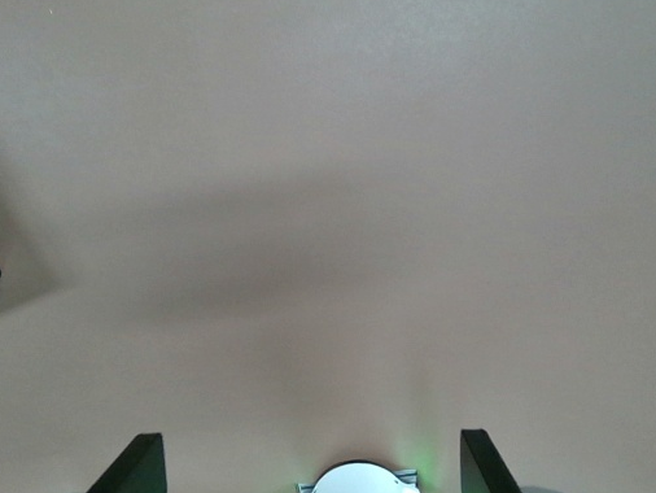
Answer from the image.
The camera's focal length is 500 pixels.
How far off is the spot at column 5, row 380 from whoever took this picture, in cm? 73.2 cm.
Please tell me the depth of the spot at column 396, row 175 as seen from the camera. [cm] 61.9 cm.
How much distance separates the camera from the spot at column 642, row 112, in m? 0.582 m.
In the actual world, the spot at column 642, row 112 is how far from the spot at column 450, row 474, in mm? 567 mm.
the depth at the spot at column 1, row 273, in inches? 26.7 in.
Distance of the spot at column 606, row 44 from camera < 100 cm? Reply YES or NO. YES.
